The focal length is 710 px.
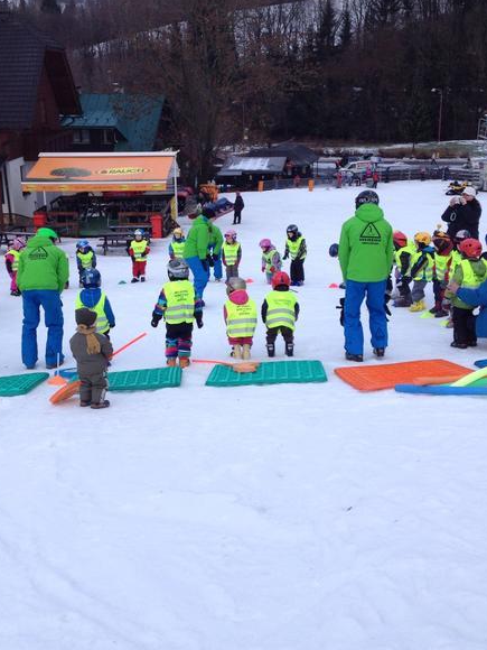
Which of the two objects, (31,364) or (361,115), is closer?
(31,364)

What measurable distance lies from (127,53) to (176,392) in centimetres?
6329

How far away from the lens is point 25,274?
8480 mm

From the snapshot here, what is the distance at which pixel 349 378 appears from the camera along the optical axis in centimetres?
730

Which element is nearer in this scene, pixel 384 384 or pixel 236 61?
pixel 384 384

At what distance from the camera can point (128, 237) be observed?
20540 millimetres

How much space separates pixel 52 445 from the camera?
6105 mm

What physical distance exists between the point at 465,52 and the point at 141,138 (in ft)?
135

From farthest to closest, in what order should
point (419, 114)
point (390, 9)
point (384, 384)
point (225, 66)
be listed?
point (390, 9)
point (419, 114)
point (225, 66)
point (384, 384)

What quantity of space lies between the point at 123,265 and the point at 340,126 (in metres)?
54.3

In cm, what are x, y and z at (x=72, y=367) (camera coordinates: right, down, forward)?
(-220, 54, 899)

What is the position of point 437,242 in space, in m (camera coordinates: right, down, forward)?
(2.90, -1.23, 10.65)

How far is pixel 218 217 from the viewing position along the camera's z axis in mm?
25691

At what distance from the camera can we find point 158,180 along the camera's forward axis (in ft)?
74.3

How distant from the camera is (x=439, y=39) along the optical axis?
67119mm

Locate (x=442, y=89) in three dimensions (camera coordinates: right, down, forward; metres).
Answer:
(18.29, -21.64, 64.79)

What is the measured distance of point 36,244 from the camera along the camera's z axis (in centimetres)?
855

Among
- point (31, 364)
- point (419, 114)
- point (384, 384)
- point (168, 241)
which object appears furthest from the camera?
point (419, 114)

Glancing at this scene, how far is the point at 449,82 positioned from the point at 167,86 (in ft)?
132

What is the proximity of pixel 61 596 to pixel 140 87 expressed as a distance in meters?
33.8

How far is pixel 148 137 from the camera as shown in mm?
37961

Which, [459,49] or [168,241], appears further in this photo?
[459,49]

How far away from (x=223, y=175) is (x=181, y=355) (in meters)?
36.8
